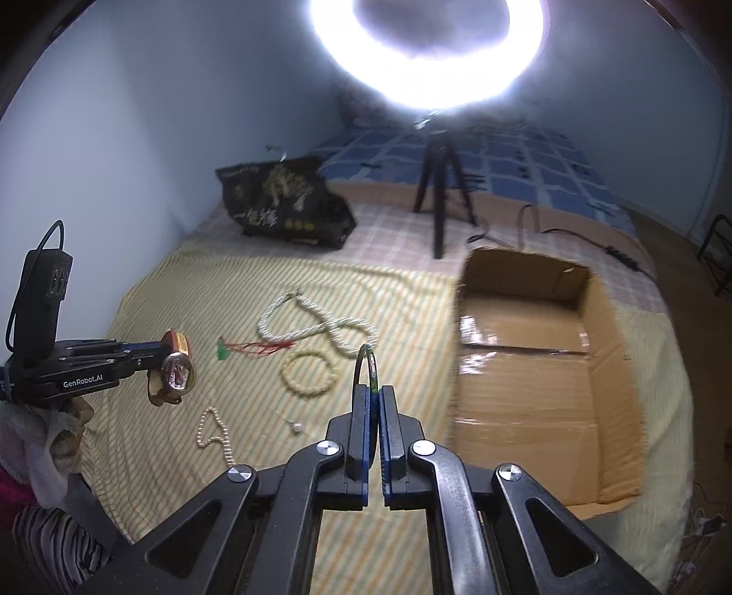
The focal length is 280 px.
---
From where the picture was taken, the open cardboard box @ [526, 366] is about 25 centimeters away.
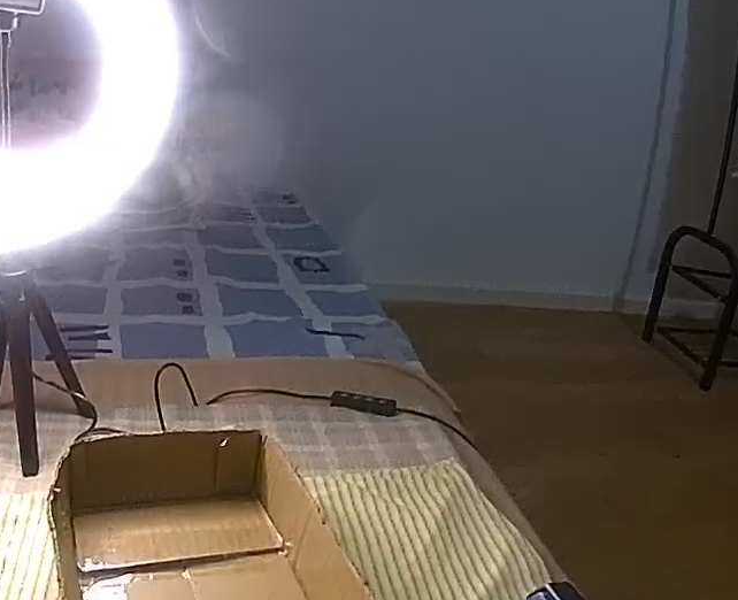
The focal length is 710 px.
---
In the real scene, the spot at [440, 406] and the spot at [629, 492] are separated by 72 centimeters, point to point.
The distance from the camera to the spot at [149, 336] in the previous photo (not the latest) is 35 centimeters.
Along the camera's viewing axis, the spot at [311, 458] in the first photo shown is 7 centimeters out.
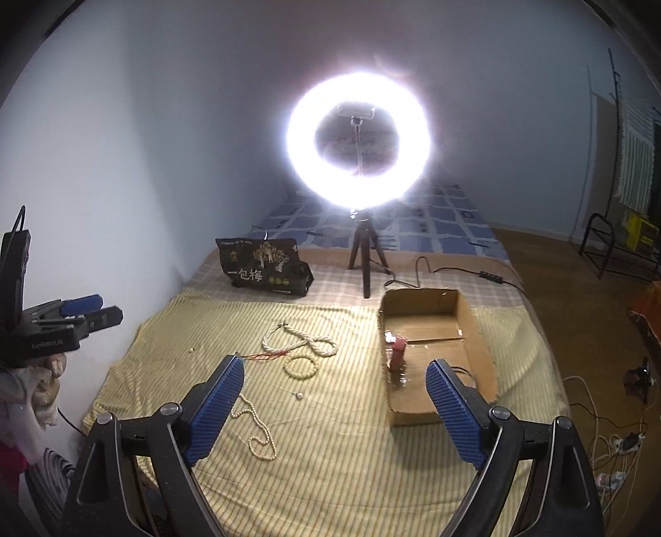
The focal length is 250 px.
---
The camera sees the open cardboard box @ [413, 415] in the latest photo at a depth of 29 centimeters.
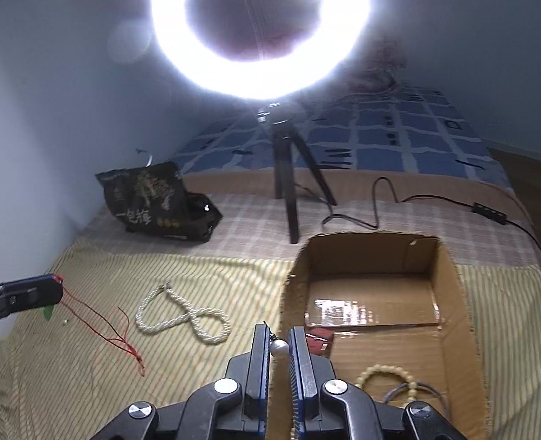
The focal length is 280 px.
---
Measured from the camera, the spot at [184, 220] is 43 centimeters away.
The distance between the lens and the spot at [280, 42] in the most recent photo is 29 centimeters.
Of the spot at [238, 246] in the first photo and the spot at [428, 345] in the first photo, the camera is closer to the spot at [428, 345] in the first photo.
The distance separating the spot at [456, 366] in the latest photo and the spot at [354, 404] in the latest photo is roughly 21 centimeters.
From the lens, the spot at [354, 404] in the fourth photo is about 6 centimeters away.
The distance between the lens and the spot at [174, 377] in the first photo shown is 16 centimeters.
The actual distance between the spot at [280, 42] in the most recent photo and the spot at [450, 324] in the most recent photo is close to 37 centimeters.
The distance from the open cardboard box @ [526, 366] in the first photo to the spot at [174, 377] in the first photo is 31 centimeters.
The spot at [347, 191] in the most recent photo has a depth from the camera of 49 centimeters.
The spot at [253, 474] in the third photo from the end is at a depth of 56 centimeters.
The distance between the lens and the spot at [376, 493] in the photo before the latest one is 25 centimeters.
